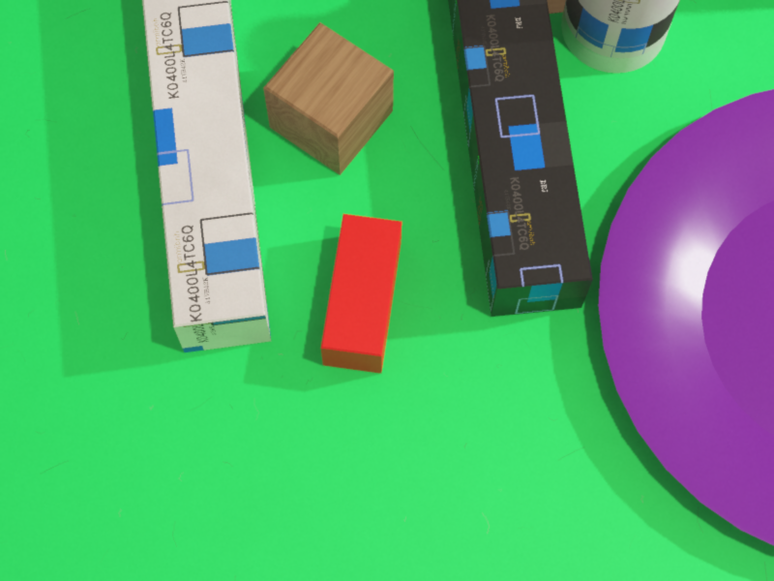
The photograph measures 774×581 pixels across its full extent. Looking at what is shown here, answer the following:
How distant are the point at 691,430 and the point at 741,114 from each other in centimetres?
15.9

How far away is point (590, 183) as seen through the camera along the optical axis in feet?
2.301

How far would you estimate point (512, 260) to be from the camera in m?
0.645

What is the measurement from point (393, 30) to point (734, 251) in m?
0.202

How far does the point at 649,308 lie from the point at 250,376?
0.187 meters

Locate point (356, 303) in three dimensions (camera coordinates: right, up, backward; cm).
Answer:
(-1.4, -0.6, -65.0)

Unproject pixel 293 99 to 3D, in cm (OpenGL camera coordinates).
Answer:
(-4.3, 8.8, -66.8)

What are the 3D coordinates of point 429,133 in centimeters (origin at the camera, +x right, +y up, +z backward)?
(2.1, 7.7, -71.0)

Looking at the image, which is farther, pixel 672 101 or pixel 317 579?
pixel 672 101

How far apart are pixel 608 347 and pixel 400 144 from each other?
145 mm

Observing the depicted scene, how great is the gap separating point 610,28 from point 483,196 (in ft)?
0.340

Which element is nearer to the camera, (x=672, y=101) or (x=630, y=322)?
(x=630, y=322)

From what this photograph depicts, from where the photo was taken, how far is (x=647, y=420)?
2.112 ft

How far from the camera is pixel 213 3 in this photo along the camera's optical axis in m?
0.690

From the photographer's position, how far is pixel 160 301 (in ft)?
2.230

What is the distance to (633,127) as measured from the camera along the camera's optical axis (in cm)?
71.2

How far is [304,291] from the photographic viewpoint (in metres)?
0.682

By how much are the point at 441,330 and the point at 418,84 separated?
129mm

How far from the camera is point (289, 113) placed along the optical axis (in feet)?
2.220

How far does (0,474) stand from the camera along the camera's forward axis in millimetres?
651
